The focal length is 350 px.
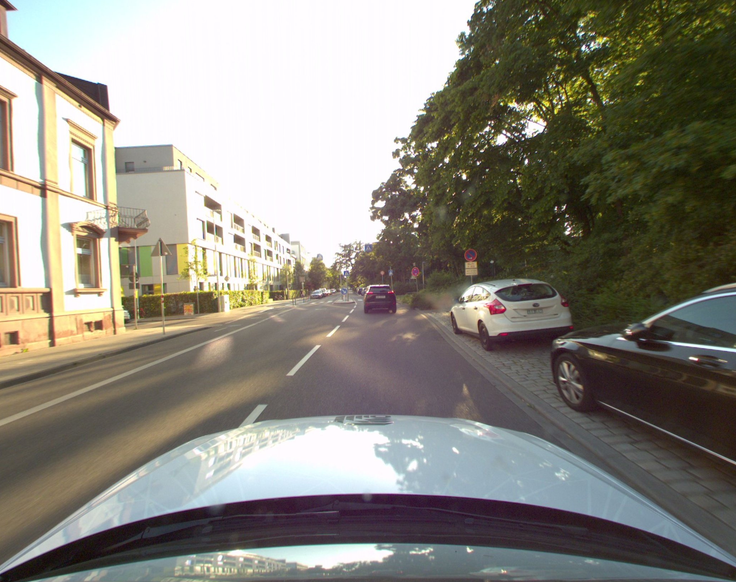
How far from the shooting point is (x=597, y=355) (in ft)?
11.7

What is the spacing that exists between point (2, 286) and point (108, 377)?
6.75m

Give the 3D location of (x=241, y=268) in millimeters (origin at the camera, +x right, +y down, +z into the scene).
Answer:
(-18866, -3329, 50906)

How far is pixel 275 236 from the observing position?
7537 centimetres

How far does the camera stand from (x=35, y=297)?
10.9 m

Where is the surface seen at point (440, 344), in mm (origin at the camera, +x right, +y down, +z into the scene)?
(1797, 1308, 8661)

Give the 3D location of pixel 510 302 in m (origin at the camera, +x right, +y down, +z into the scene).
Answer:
(2.85, 0.23, 7.05)

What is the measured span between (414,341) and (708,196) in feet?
20.6

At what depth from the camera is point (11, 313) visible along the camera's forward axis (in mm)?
10091

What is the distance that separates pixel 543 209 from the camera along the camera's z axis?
1032 centimetres

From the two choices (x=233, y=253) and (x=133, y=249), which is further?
(x=233, y=253)

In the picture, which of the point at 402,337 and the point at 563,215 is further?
the point at 563,215

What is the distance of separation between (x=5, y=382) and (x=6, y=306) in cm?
490

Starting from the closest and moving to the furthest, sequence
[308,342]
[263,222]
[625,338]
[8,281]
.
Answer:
[625,338], [308,342], [8,281], [263,222]

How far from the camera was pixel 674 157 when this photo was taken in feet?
13.1

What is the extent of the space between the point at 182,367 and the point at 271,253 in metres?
66.6

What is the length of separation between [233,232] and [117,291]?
3396cm

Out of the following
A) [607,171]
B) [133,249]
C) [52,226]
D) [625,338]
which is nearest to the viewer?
[625,338]

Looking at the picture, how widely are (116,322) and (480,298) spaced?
1488 cm

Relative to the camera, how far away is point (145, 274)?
3315 centimetres

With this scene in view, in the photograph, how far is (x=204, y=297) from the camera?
28.9m

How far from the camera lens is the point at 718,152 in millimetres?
3882
